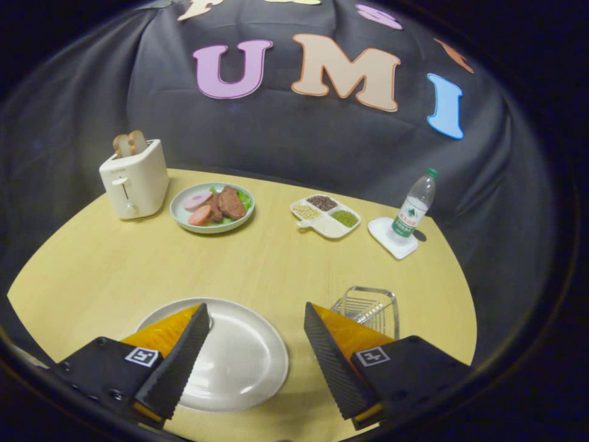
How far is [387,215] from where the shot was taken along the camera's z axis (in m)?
0.61

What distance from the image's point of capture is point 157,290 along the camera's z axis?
25.5 cm

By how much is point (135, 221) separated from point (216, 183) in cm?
25.8

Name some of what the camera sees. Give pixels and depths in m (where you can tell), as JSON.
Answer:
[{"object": "table", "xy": [265, 263], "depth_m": 0.362}, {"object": "divided dish", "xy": [326, 216], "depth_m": 0.511}, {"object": "wire cutlery holder", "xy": [385, 307]}, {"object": "toaster", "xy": [135, 178], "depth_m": 0.328}, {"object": "white plate", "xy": [241, 362], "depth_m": 0.190}, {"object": "water bottle", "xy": [414, 205]}]

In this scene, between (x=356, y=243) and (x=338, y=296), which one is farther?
(x=356, y=243)

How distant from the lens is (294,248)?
16.24 inches

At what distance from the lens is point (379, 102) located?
51.1cm

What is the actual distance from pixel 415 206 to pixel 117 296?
63.4 centimetres

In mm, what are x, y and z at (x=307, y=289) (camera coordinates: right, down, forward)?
(26, 134, 327)

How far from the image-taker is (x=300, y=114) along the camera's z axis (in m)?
0.58

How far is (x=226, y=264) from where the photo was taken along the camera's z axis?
1.117 ft

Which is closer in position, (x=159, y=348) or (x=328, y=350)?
(x=159, y=348)

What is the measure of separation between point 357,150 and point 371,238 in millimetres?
357

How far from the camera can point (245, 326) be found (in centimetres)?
23.6

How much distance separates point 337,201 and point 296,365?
50.4 centimetres

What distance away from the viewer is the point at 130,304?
0.704ft

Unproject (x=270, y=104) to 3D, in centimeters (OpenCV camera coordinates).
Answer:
(-6.3, -45.1, 56.9)

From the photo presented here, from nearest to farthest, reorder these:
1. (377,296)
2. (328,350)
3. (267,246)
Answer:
(328,350) < (377,296) < (267,246)
